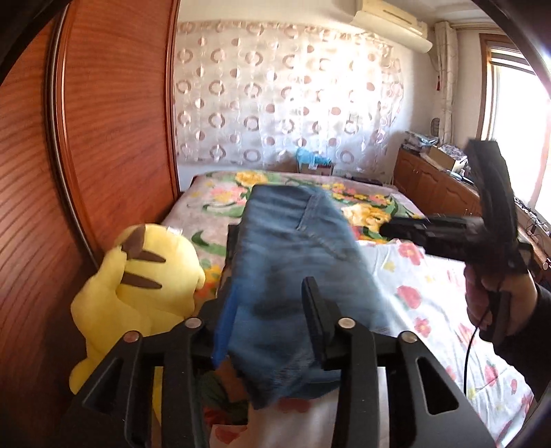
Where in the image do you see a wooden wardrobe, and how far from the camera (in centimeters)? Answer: [103, 138], 41 centimeters
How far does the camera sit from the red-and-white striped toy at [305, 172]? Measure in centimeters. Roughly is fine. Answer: No red-and-white striped toy visible.
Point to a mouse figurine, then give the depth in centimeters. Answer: Not visible.
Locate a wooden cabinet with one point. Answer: [434, 185]
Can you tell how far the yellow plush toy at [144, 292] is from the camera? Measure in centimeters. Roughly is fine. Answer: 33 centimeters.
